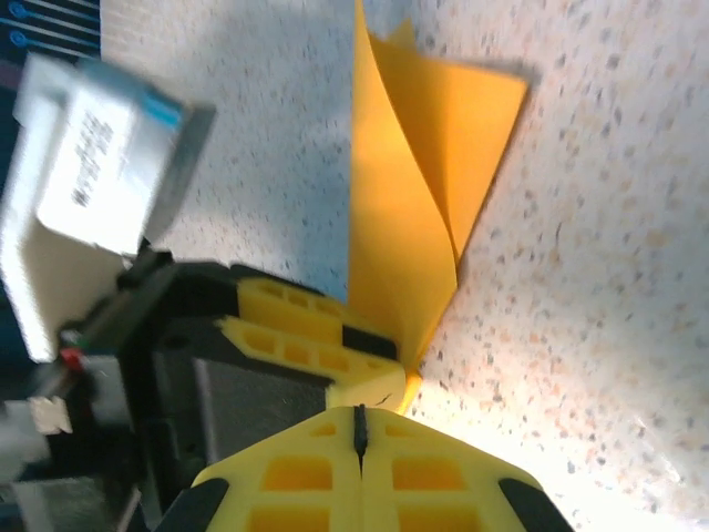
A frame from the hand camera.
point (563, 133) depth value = 116 mm
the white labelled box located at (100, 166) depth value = 101 mm
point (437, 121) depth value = 145 mm
